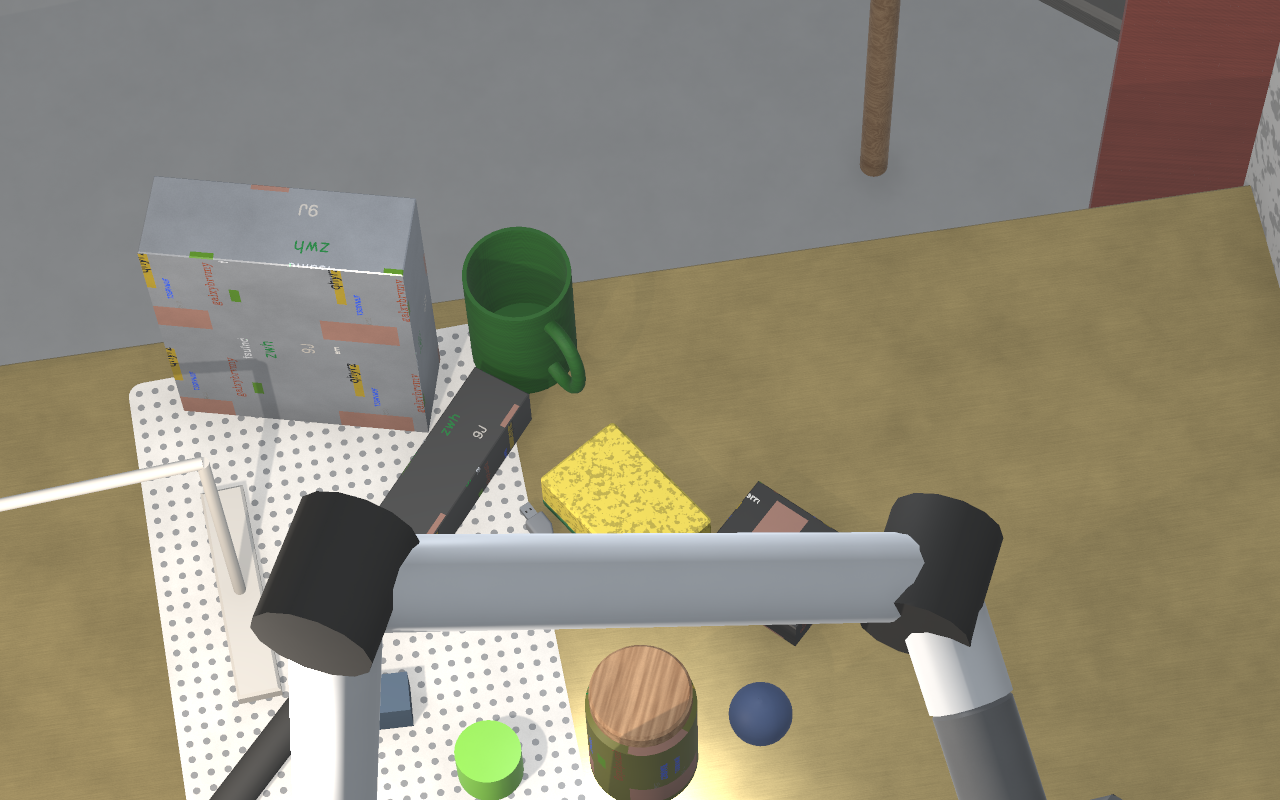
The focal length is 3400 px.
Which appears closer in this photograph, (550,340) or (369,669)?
(369,669)

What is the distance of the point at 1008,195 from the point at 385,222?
1278 millimetres

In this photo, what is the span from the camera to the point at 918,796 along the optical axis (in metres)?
2.263

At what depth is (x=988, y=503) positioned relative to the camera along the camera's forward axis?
93.11 inches

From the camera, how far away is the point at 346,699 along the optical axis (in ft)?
5.554

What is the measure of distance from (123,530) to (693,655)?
40.9 centimetres

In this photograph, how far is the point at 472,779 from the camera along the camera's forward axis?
7.346ft

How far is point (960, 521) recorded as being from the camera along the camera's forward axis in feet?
5.845

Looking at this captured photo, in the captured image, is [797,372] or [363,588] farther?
[797,372]

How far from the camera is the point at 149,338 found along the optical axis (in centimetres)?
332.7

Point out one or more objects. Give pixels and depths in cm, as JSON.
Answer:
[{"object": "block", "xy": [395, 701], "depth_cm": 227.2}, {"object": "jar", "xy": [642, 724], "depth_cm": 216.9}]

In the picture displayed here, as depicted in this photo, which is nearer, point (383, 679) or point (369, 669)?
point (369, 669)

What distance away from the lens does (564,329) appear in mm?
2365

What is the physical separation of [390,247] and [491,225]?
116.6 cm

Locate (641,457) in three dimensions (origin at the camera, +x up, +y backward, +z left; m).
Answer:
(-0.040, -2.346, -0.001)

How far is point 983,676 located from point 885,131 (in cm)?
160.2

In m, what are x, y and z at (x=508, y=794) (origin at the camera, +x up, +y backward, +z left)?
(-0.263, -2.267, 0.088)

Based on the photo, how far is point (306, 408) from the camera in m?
2.387
